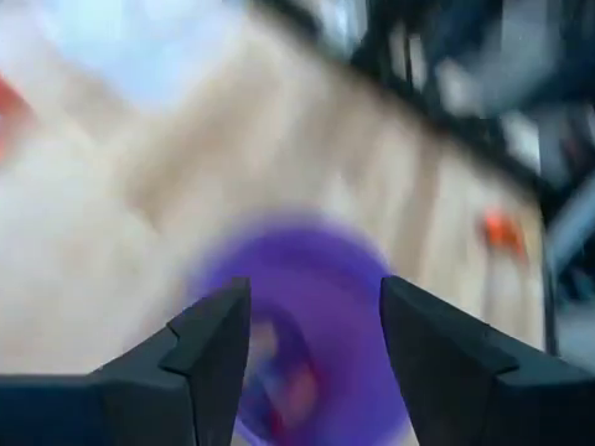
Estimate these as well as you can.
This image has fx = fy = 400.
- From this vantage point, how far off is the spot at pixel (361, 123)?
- about 21.1 inches
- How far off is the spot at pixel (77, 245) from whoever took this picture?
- about 11.9 inches
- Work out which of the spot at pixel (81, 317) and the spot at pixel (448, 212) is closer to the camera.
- the spot at pixel (81, 317)
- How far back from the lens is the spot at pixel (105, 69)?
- about 15.5 inches
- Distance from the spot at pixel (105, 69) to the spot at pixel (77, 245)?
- about 7.7 inches
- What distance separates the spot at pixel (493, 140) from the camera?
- about 24.7 inches
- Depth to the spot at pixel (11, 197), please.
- about 11.8 inches
